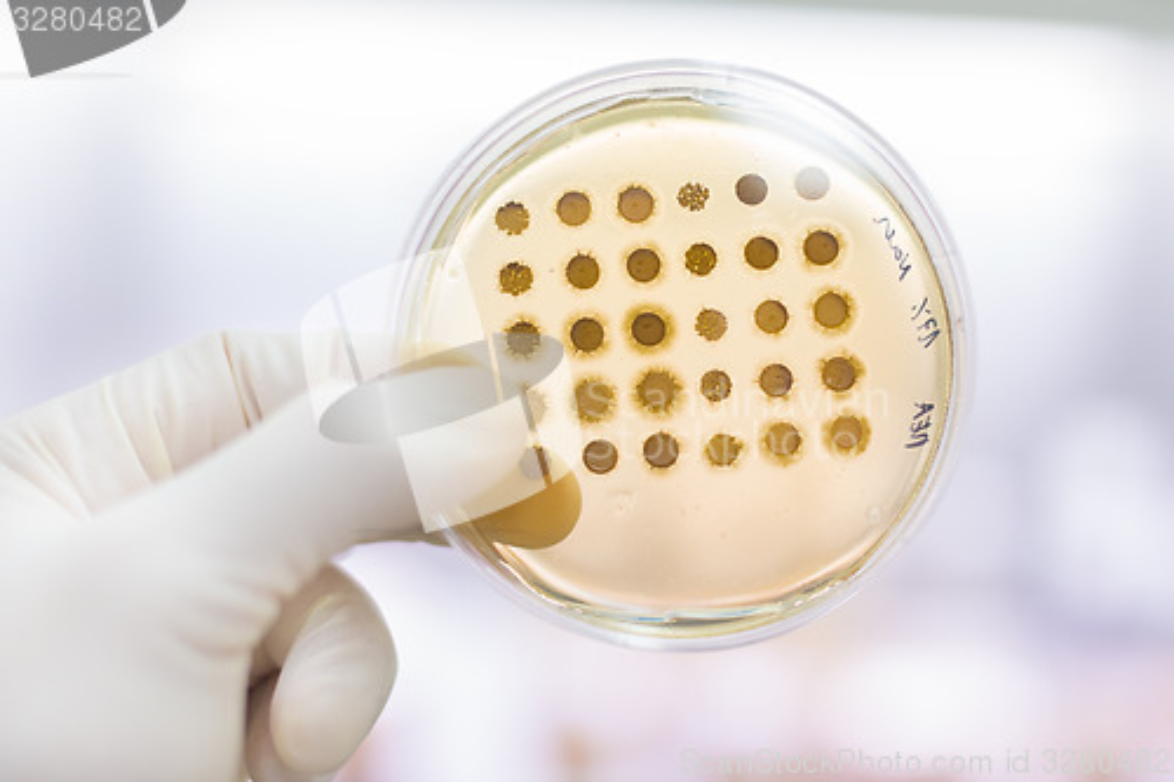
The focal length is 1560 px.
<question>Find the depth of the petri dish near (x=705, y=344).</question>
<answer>~24.1 centimeters</answer>
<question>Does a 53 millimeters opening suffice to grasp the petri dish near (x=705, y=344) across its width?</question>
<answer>No</answer>
